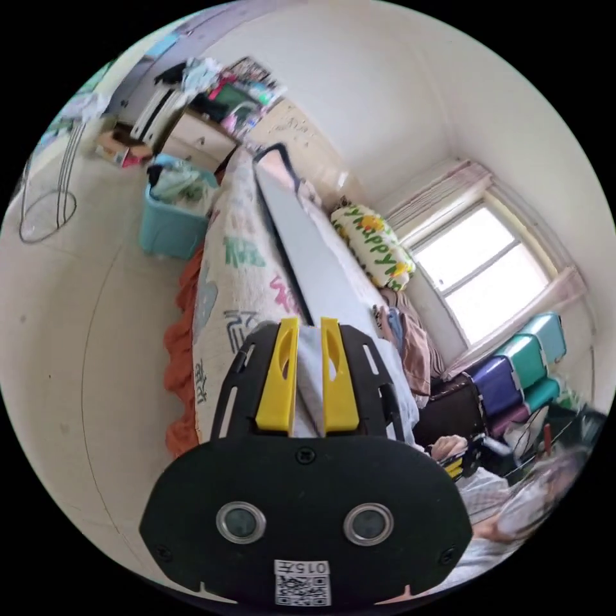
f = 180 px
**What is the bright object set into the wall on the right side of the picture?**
A window

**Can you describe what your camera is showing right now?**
I see a fisheye view of a lived-in bedroom, with my yellow-tipped gripper held over a bed that has a pale patterned cover and an orange ruffled edge. Clothes and a patterned pillow lie by the bed's far side near a bright window, and stacked colored containers sit to the right. On the left there is an open stretch of light floor, with a blue bin and a cluttered cabinet farther back.

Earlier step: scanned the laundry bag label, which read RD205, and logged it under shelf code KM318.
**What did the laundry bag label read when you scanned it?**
The laundry bag label read RD205.

**Looking at this photo, what's the depth of the bed at <237, 256>?**
341 millimetres.

**How far is the bed at <237, 256> located from the point at <346, 299>?**
396 millimetres.

**Depth reading at the point at <377, 274>?**
1627 millimetres.

**Along the viewing direction, how far away is the point at <180, 264>?**
684 millimetres.

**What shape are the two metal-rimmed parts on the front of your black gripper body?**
Round

